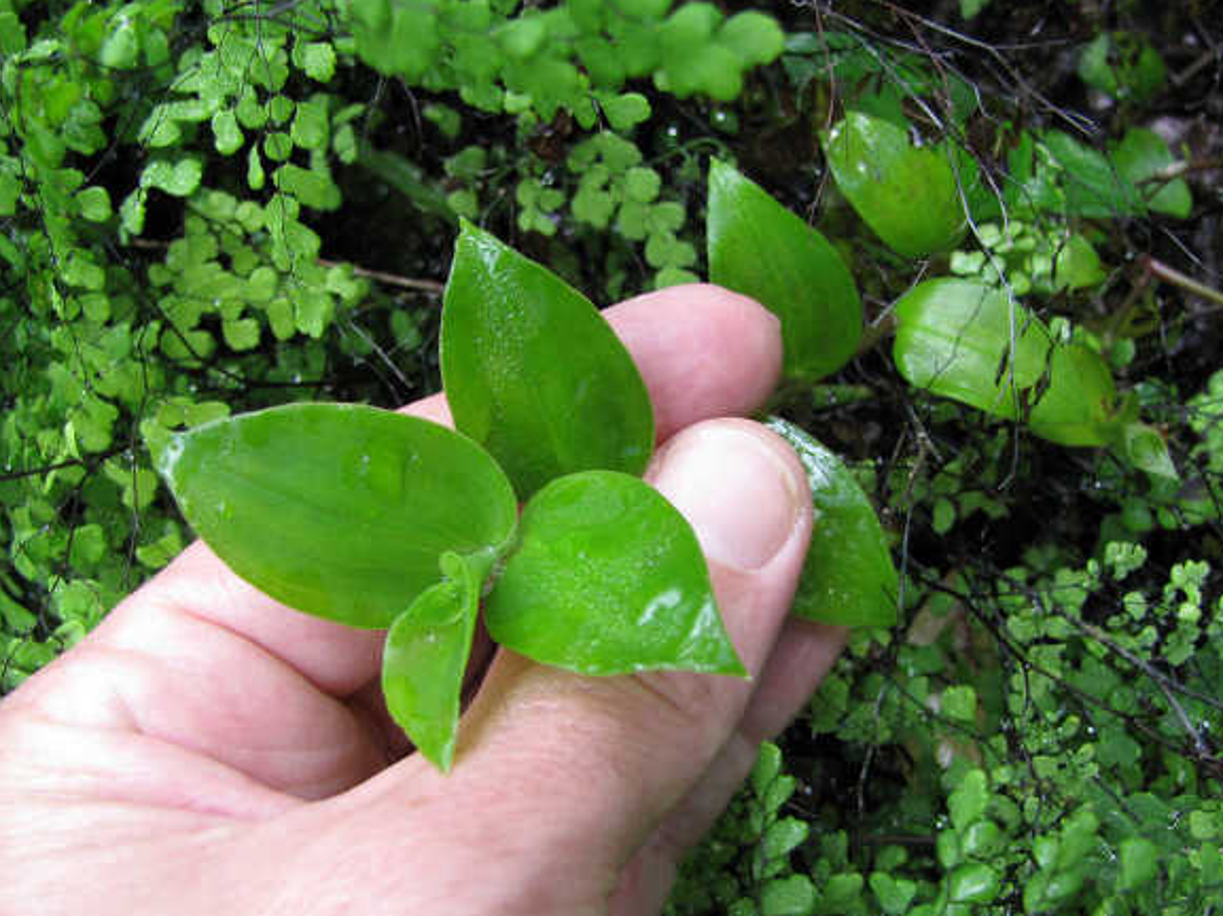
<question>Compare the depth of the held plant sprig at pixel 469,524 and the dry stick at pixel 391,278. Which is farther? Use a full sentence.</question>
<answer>Of the held plant sprig at pixel 469,524 and the dry stick at pixel 391,278, the more distant from the viewpoint is the dry stick.</answer>
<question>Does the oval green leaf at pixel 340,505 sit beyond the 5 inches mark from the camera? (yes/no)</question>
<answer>Yes</answer>
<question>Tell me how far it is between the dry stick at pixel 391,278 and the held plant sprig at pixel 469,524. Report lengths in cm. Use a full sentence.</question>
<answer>In the real scene, the dry stick at pixel 391,278 and the held plant sprig at pixel 469,524 are separated by 8.2 centimetres, point to point.</answer>
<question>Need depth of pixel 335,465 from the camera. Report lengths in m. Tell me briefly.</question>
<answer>Pixel 335,465 is at a depth of 0.189 metres.</answer>
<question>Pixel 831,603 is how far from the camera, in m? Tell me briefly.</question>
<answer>The distance between the lens and pixel 831,603 is 0.218 metres.</answer>
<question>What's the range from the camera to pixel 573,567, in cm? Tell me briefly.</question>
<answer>In camera coordinates, pixel 573,567 has a depth of 18.5 centimetres.</answer>
